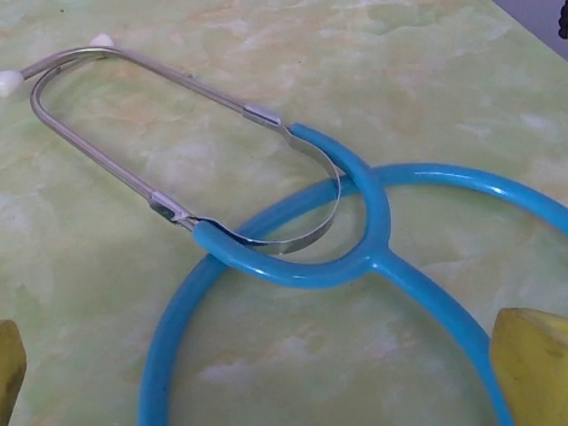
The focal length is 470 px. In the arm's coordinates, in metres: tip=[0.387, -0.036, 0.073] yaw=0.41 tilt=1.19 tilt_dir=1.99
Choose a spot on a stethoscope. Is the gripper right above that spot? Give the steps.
Stethoscope: pixel (378, 240)
Going straight down, the gripper lands at: (264, 420)
Error right in the image ≈ 0.041 m
Error up in the image ≈ 0.052 m
Image right, in the arm's axes = (cos(yaw), sin(yaw)) = (cos(0.41), sin(0.41)) = (0.917, 0.399)
Image up, in the arm's axes = (-sin(yaw), cos(yaw)) = (-0.399, 0.917)
Move = error right × image right + error up × image up = 0.041 × (0.917, 0.399) + 0.052 × (-0.399, 0.917) = (0.017, 0.064) m
Target = tip + move = (0.387, -0.036) + (0.017, 0.064) = (0.404, 0.028) m
Length of the move = √(0.017² + 0.064²) = 0.066 m
Lined up (within 0.02 m)? 0.066 ≥ 0.02, so no
